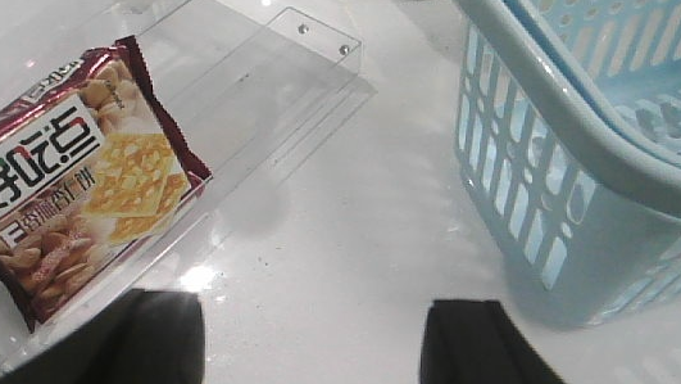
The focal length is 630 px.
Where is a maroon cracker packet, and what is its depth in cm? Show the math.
Pixel: (81, 170)
Edges: (11, 104), (117, 257)
Apparent span = √((117 − 11)² + (257 − 104)²) = 186 px
Real span ≈ 11.1 cm
Distance from the camera = focal length × real span / apparent span = 630 × 11.1 / 186 = 37.6 cm
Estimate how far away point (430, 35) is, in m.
0.557
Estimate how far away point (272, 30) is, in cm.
56.8
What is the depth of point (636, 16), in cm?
44.6
